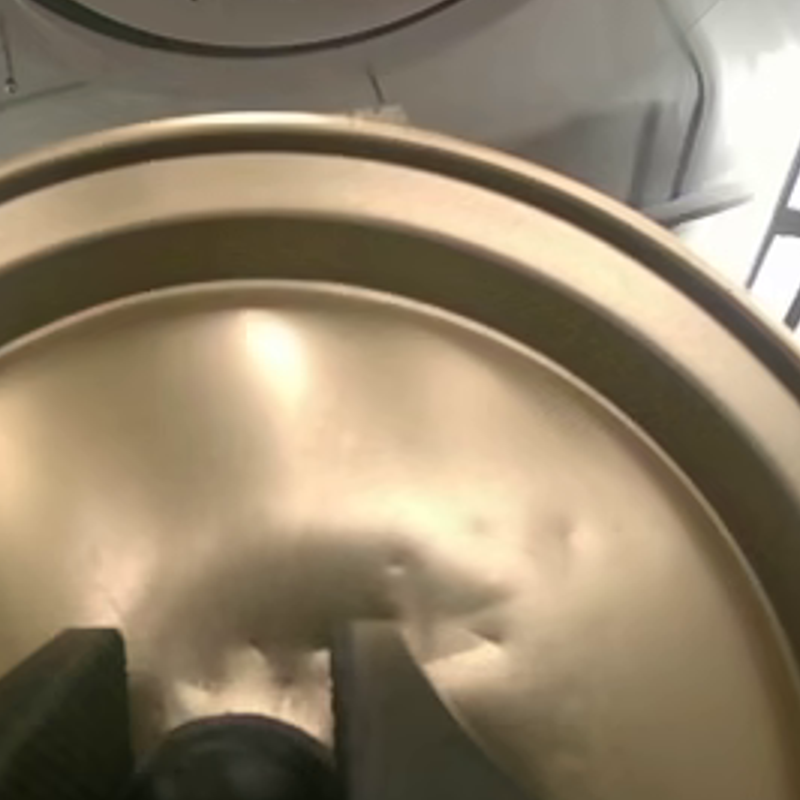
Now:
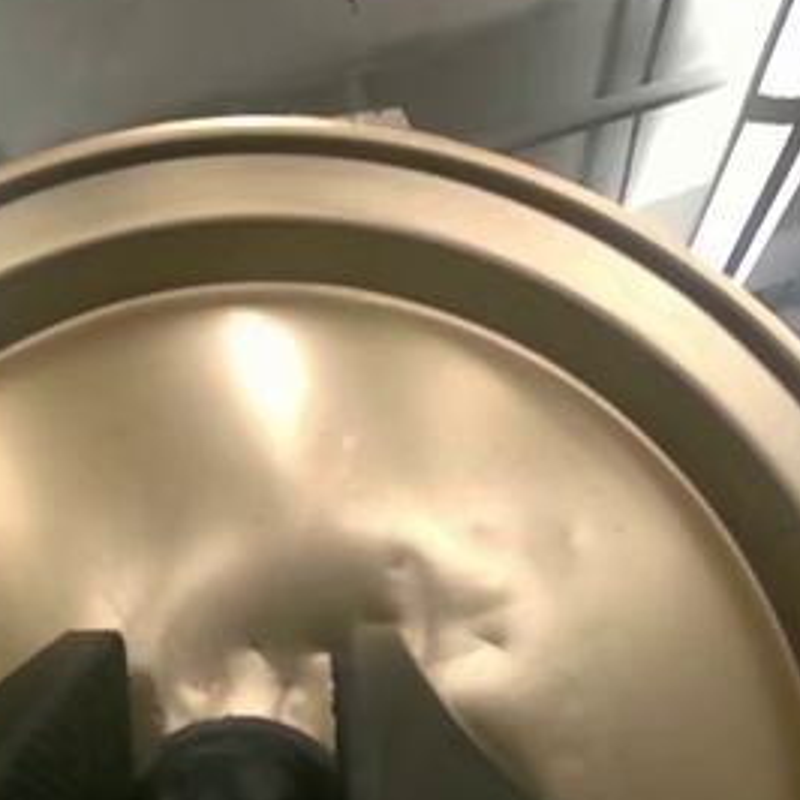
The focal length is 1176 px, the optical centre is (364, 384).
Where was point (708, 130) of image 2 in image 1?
[737, 243]
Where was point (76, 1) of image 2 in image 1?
[120, 112]
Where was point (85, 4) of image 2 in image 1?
[129, 115]
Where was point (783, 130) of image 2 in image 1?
out of view
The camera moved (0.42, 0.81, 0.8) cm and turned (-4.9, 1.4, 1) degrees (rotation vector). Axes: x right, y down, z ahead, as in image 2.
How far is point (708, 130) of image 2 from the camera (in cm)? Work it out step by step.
Same point in image 1: (737, 243)
Lens distortion: small
Without the rotation = (737, 243) rotated by (4.9, -1.4, -1) degrees = (707, 135)
Parallax in y = 135 - 130 = 5 px, too small to triangulate
Depth by eye ~ 261.9 cm
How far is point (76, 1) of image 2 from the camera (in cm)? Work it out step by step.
Same point in image 1: (120, 112)
Lens distortion: small
Without the rotation = (120, 112) rotated by (4.9, -1.4, -1) degrees = (78, 7)
Parallax in y = 7 - 1 = 6 px, too small to triangulate
Depth by eye ~ 205.5 cm
